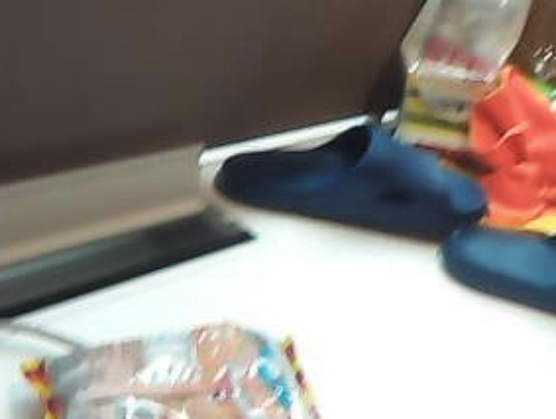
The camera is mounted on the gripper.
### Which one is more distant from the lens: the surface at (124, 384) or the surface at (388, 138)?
The surface at (388, 138)

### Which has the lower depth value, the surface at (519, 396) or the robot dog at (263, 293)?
Not visible

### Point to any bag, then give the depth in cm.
(181, 418), 56.4 centimeters

